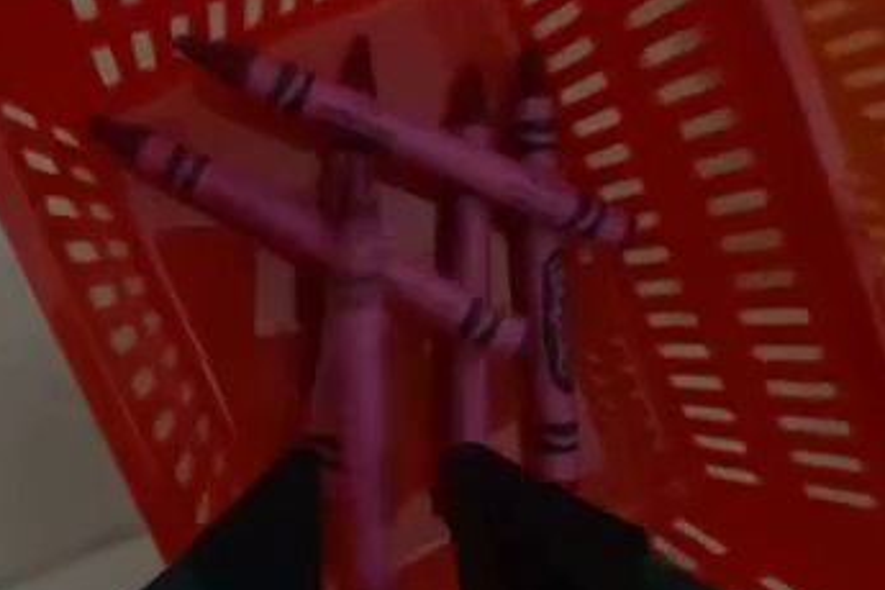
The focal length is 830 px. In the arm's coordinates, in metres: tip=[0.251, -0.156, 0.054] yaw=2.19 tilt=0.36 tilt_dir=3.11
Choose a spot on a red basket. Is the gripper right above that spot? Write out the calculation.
Red basket: pixel (791, 421)
Going straight down, the gripper lands at: (329, 428)
Error right in the image ≈ 0.079 m
Error up in the image ≈ 0.002 m
Image right, in the arm's axes = (cos(yaw), sin(yaw)) = (cos(2.19), sin(2.19)) = (-0.580, 0.814)
Image up, in the arm's axes = (-sin(yaw), cos(yaw)) = (-0.814, -0.580)
Move = error right × image right + error up × image up = 0.079 × (-0.580, 0.814) + 0.002 × (-0.814, -0.580) = (-0.047, 0.063) m
Target = tip + move = (0.251, -0.156) + (-0.047, 0.063) = (0.204, -0.093) m
Distance to move = √((-0.047)² + 0.063²) = 0.079 m
Lined up (within 0.02 m)? 0.079 ≥ 0.02, so no
